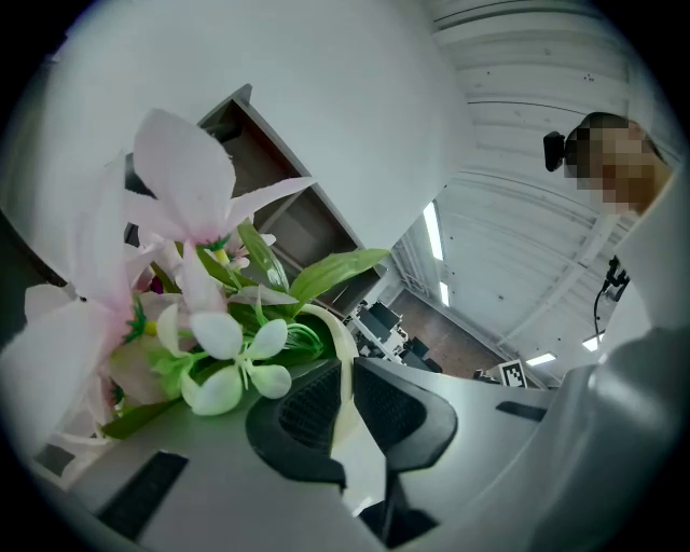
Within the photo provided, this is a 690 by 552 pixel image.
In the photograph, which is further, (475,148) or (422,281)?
(422,281)

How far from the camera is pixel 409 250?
380.0cm

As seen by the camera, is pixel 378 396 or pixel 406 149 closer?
pixel 378 396

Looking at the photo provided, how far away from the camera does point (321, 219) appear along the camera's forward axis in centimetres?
63.8

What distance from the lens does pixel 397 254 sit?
441.1cm

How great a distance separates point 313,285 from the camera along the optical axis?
11.0cm

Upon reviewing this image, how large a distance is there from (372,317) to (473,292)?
2.27 metres

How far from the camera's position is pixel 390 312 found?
2.91 metres

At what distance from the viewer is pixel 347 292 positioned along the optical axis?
0.88 meters

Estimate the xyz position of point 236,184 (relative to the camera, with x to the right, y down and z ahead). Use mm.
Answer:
(-338, -285, 413)

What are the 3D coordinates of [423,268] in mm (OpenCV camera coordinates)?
(2034, -188, 4010)

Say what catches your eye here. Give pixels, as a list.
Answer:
- flowers (199,270)

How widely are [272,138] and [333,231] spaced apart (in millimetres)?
423

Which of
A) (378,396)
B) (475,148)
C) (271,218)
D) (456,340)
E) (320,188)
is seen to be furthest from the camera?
(456,340)

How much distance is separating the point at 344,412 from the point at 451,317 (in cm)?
526.2

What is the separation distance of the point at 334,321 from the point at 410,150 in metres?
1.00

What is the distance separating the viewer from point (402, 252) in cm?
409.0

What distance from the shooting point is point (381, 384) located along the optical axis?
0.08 m
